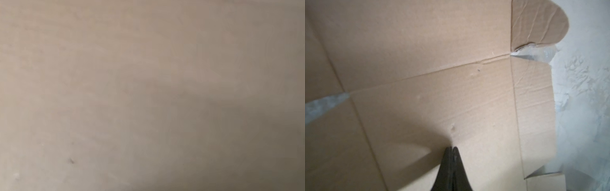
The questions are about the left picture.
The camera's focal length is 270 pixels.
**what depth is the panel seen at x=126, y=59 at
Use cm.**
9.3 centimeters.

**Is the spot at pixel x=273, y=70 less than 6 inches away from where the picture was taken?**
Yes.

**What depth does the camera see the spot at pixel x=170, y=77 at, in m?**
0.089 meters.

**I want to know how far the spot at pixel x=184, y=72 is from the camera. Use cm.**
8.8 centimeters.

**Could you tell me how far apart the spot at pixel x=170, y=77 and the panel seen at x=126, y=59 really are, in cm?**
1.6 centimeters.

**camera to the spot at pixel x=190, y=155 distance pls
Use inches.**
3.5 inches.

